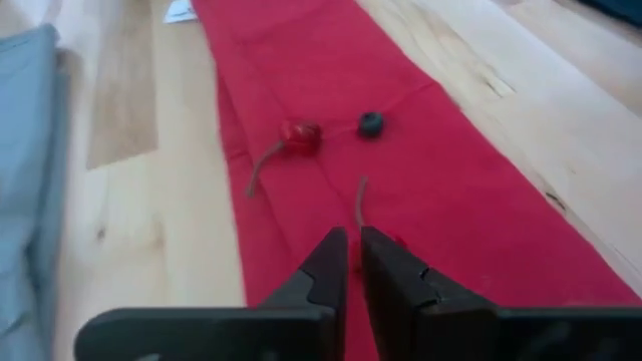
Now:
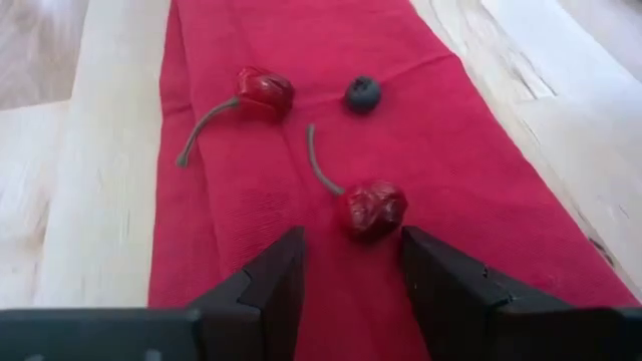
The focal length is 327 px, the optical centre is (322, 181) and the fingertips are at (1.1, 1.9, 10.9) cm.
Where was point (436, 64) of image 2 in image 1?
[424, 91]
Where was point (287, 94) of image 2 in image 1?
[317, 133]
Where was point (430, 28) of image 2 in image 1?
[415, 63]
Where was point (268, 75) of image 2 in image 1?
[302, 123]
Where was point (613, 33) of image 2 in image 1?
[559, 36]
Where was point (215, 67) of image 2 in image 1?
[258, 120]
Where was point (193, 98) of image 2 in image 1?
[249, 148]
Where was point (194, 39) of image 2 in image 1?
[239, 100]
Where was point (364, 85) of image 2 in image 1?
[371, 118]
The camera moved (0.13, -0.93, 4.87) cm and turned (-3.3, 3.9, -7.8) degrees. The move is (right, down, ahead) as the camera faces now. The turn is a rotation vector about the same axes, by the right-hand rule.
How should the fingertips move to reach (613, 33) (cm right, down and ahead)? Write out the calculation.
Same point in image 1: (559, 36)
Lens distortion: small
Corrected for the turn = (559, 36) rotated by (3.3, -3.9, 7.8) degrees = (550, 52)
Parallax in x = 550 − 613 = -63 px
Pixels from centre = 550 − 322 = 228 px
Depth = (focal length × move right − pixels from centre × move ahead) ÷ parallax = (327 × 0.13 − 228 × 4.87) ÷ (-63) = (42.51 − 1110.36) ÷ (-63) = -1067.85 ÷ (-63) = 16.9 cm
Right of the camera ≈ 15.3 cm
Down from the camera ≈ -7.8 cm
Offset = (right, down, depth) − fingertips = (15.3, -7.8, 16.9) − (1.1, 1.9, 10.9) = (14.2, -9.7, 6.0) cm
Between the fingers? no
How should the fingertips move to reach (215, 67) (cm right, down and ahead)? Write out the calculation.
Same point in image 1: (258, 120)
Lens distortion: small
Corrected for the turn = (258, 120) rotated by (3.3, -3.9, 7.8) degrees = (244, 89)
Parallax in x = 244 − 215 = 29 px
Pixels from centre = 244 − 322 = -78 px
Depth = (focal length × move right − pixels from centre × move ahead) ÷ parallax = (327 × 0.13 − (-78) × 4.87) ÷ 29 = (42.51 − (-379.86)) ÷ 29 = 422.37 ÷ 29 = 14.6 cm
Right of the camera = (x − centre x) × depth ÷ focal length = (215 − 322) × 14.6 ÷ 327 = -4.8 cm
Down from the camera = (y − centre y) × depth ÷ focal length = (67 − 181) × 14.6 ÷ 327 = -5.1 cm
Offset = (right, down, depth) − fingertips = (-4.8, -5.1, 14.6) − (1.1, 1.9, 10.9) = (-5.9, -7.0, 3.7) cm
Between the fingers? no
